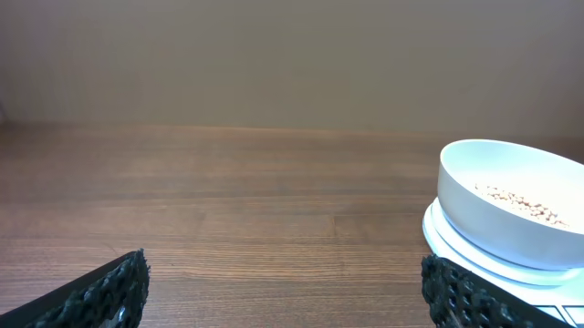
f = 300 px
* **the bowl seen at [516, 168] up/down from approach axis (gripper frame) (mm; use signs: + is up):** -89
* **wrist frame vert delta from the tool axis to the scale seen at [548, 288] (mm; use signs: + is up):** -149
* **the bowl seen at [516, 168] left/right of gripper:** right
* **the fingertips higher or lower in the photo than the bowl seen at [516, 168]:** lower
